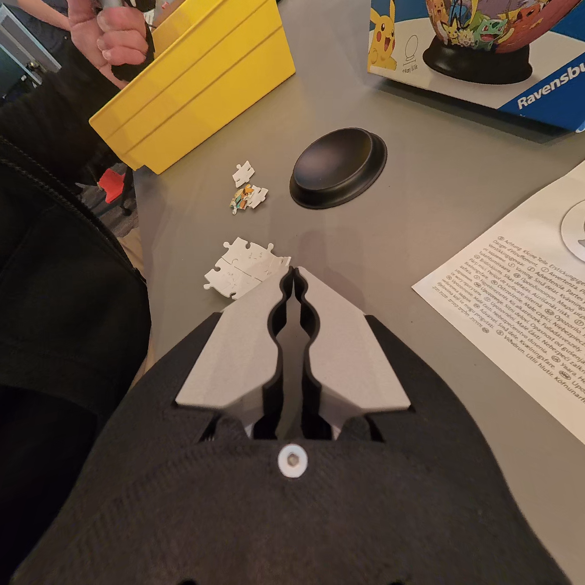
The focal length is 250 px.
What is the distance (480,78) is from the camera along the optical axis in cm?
16.2

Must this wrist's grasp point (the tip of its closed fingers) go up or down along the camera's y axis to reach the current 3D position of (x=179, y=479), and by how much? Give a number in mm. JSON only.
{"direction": "down", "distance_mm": 50}

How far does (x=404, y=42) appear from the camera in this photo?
0.196 m

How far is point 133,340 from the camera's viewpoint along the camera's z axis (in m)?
0.235

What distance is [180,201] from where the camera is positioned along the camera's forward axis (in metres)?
0.338

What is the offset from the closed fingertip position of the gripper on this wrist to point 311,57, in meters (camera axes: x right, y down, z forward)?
(0.026, -0.315, 0.193)

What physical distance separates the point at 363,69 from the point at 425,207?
0.219 metres

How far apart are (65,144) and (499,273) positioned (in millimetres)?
532

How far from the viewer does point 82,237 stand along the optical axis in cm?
22.7

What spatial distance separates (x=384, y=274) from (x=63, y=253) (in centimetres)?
25.8

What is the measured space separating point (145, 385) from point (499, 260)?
0.579ft

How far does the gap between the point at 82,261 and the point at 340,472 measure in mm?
265

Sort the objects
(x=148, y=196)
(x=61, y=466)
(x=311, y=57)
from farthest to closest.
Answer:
(x=148, y=196) > (x=311, y=57) > (x=61, y=466)

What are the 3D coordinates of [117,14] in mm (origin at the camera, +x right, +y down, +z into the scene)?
(-230, -365, 323)

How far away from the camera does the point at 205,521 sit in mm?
42

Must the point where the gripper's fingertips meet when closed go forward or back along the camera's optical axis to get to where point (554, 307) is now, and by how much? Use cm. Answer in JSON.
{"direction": "back", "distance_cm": 3.5}

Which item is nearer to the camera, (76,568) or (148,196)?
(76,568)

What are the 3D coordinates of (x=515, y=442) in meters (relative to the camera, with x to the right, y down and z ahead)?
(0.096, 0.064, 0.105)

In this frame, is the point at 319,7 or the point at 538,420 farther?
the point at 319,7

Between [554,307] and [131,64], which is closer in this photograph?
[554,307]

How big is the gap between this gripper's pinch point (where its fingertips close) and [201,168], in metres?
0.288

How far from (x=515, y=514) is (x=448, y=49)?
0.833 feet

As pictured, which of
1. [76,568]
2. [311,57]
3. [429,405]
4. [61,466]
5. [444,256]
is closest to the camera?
[76,568]

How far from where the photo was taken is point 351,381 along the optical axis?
0.070 m

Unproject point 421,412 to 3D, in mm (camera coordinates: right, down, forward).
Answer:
(33, 31, 63)

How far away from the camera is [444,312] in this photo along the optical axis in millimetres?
138

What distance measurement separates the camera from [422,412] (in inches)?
2.46
